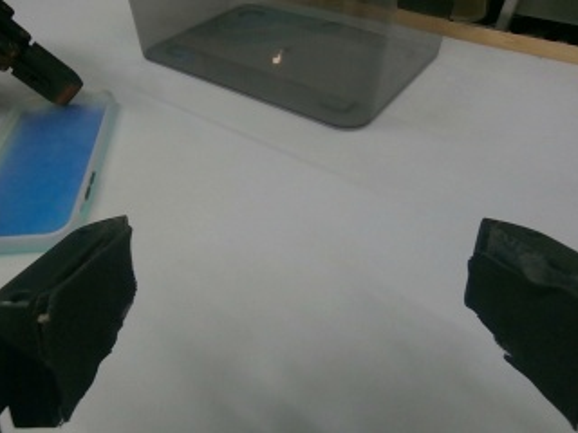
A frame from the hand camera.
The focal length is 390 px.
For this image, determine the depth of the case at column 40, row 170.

9.2 inches

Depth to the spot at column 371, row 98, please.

10.2 inches

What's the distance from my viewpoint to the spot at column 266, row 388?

6.0 inches

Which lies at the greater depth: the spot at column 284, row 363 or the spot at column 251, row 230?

the spot at column 251, row 230

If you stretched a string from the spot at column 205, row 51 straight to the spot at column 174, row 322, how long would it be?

8.4 inches

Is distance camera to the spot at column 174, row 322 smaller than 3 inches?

no

